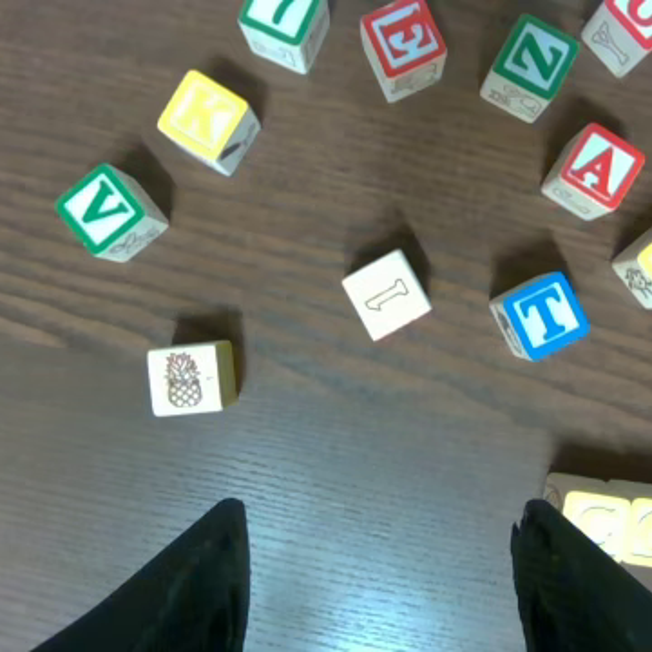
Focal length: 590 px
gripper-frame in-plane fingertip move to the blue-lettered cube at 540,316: Right 2.8 in; down 1.4 in.
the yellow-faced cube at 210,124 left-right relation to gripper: Left.
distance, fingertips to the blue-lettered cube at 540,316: 7.2 in.
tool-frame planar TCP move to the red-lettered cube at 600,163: Right 3.9 in; up 0.9 in.
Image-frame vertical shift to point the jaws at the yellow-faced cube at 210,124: Up.
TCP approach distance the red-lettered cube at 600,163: 7.5 in.
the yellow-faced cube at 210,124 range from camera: 10.0 in.
